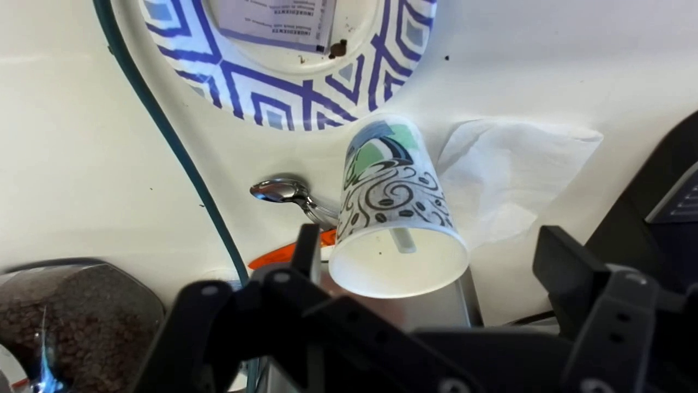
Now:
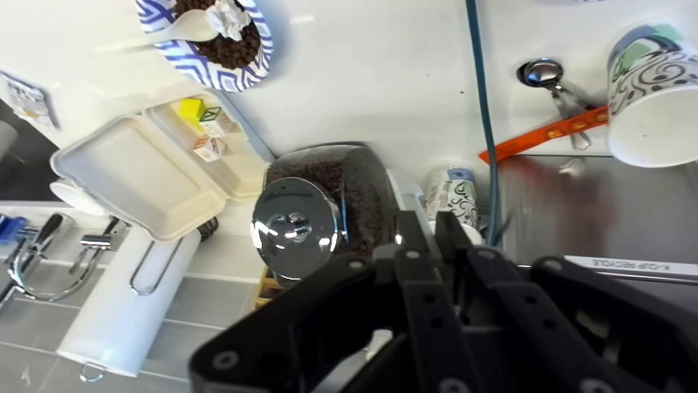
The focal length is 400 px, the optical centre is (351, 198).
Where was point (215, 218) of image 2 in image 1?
out of view
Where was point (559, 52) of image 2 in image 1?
[295, 166]
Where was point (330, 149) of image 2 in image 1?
[36, 278]
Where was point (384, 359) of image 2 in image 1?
on the gripper
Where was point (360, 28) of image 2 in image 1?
[27, 135]
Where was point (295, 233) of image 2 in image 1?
out of view
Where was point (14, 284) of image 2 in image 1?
out of view
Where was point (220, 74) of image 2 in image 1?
out of view
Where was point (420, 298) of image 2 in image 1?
on the gripper
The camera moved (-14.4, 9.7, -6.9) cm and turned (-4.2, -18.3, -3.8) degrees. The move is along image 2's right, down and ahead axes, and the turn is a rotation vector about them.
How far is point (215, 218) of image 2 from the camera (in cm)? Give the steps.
In image 1: out of view, so can't triangulate
Depth ≈ 88.4 cm
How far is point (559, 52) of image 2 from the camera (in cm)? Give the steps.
In image 1: (295, 166)
Lens distortion: small
With the camera's turn undone = (295, 166) rotated by (4.2, 18.3, 3.8) degrees = (427, 136)
Disparity in x = 427 − 559 = -132 px
Pixels from centre = 427 − 351 = 76 px
Depth = (focal length × move right − pixels from centre × move ahead) / disparity = (400 × (-14.4) − 76 × (-6.9)) / (-132) = (-5760 − (-524.4)) / (-132) = -5235.6 / (-132) = 39.7 cm
